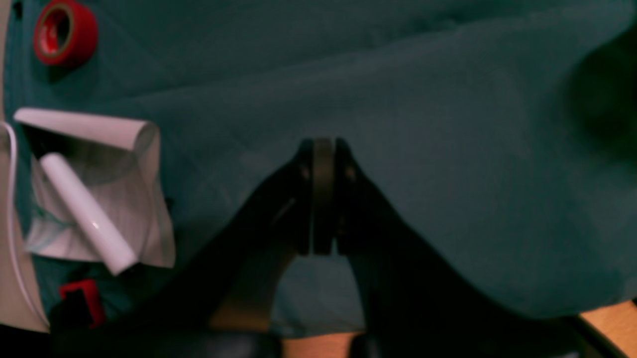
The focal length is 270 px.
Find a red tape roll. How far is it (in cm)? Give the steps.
Pixel: (65, 36)
Opposite edges: (35, 30), (98, 36)
Size in the image = sqrt((98 - 35)^2 + (36 - 30)^2) = 63 px
True size ≈ 4.4 cm
Distance from the camera = focal length * true size / size in the image = 270 * 4.4 / 63 = 18.9 cm
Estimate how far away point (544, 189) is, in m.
0.154
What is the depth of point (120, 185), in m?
0.194
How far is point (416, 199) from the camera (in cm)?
16.7
